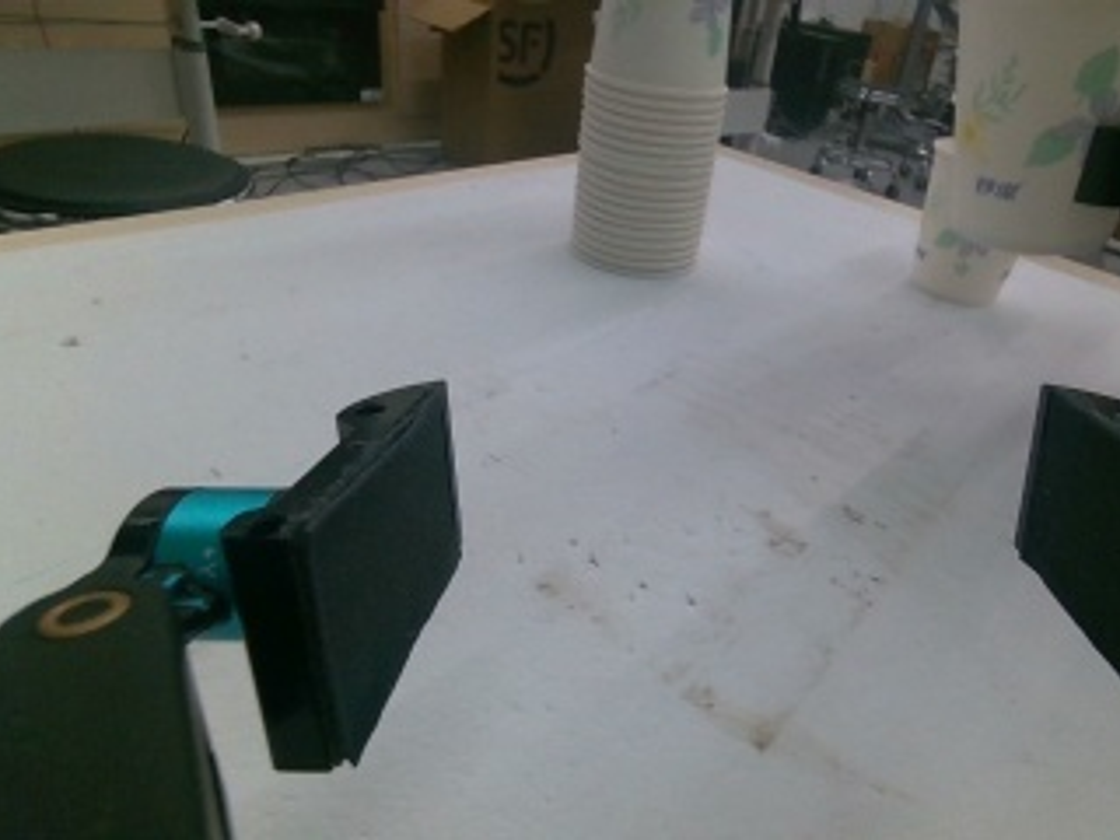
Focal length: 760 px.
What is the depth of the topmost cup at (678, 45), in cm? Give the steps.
Physical size: about 6.1 cm
Edges: (596, 45), (726, 45)
Size in the image = 726 - 596 = 130 px
Depth = focal length * physical size / size in the image = 760 * 6.1 / 130 = 35.7 cm
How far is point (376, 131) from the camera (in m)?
2.75
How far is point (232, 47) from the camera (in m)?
2.30
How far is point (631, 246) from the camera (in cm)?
39.4
